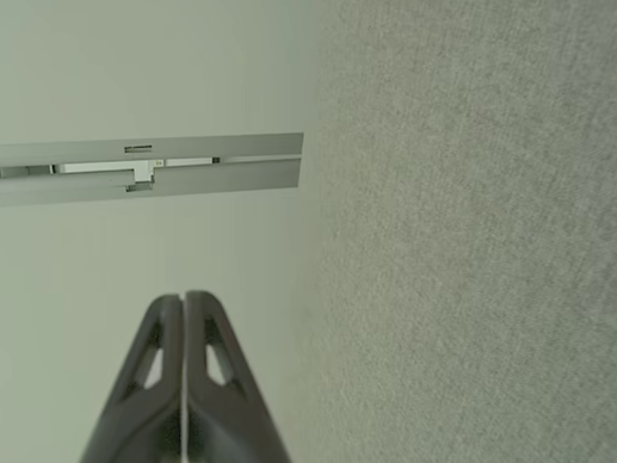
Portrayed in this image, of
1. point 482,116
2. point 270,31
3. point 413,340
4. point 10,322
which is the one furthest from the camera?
point 10,322

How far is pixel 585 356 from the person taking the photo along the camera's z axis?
191 mm

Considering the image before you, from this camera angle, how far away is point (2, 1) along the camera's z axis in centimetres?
60.8

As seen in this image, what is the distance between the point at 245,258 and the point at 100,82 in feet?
1.05

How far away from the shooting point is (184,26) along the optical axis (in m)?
0.68

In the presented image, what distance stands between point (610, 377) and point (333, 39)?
0.836 feet

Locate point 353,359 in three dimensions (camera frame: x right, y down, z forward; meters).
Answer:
(0.024, 0.073, 0.345)

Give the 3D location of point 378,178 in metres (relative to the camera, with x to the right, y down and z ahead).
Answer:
(0.033, -0.026, 0.311)

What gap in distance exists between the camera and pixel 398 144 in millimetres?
293

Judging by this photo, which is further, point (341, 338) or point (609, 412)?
point (341, 338)

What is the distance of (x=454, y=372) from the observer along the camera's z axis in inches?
9.94

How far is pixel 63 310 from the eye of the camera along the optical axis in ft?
2.67

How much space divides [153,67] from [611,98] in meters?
0.60

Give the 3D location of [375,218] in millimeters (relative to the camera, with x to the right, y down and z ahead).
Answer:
(32, -6, 317)

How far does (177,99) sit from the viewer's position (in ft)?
2.37

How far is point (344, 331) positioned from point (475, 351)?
12.8 centimetres

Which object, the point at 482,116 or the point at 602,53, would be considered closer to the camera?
the point at 602,53

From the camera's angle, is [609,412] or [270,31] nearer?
[609,412]

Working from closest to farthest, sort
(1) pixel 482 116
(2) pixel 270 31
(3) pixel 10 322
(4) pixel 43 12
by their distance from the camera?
(1) pixel 482 116 → (4) pixel 43 12 → (2) pixel 270 31 → (3) pixel 10 322

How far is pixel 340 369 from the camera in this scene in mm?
369

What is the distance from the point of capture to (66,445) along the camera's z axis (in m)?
0.94

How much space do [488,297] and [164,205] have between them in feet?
2.00

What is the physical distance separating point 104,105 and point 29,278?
10.81 inches
